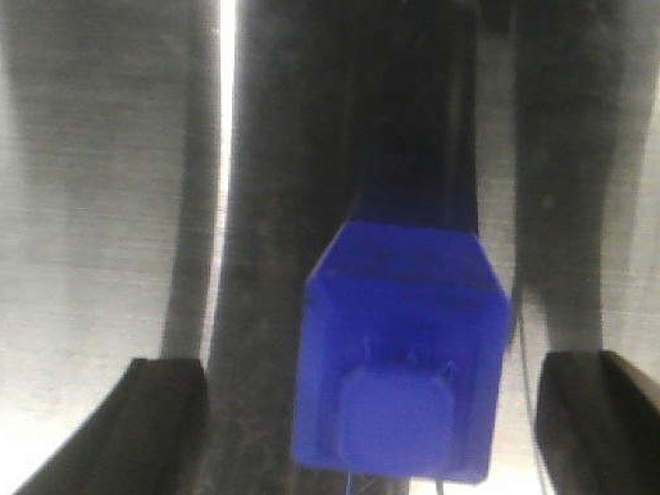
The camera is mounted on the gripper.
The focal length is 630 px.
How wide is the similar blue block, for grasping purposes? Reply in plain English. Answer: About 40 mm, judging by the image.
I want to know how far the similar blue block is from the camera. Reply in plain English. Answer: 123 mm from the camera.
